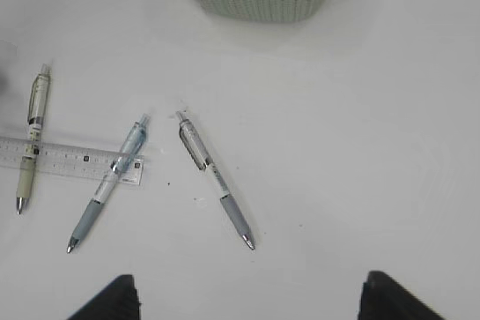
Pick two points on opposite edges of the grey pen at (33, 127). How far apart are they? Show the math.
Physical size ~ 15.0 cm
Edges: (20, 213), (44, 64)
Size in the image = sqrt((44 - 20)**2 + (213 - 64)**2) = 151 px
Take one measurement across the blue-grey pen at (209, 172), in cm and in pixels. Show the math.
Physical size ~ 15.1 cm
Edges: (176, 112), (252, 249)
Size in the image = sqrt((252 - 176)**2 + (249 - 112)**2) = 157 px
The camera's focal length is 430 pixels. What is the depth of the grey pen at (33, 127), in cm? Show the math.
Distance from the camera = focal length * physical size / size in the image = 430 * 15.0 / 151 = 42.7 cm
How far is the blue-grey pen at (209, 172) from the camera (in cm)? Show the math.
Distance from the camera = focal length * physical size / size in the image = 430 * 15.1 / 157 = 41.4 cm
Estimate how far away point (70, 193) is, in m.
0.423
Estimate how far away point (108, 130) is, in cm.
42.6
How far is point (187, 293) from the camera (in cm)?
40.2
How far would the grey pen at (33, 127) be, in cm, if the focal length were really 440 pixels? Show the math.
Distance from the camera = focal length * physical size / size in the image = 440 * 15.0 / 151 = 43.7 cm
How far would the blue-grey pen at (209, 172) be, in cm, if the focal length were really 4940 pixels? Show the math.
Distance from the camera = focal length * physical size / size in the image = 4940 * 15.1 / 157 = 475.1 cm
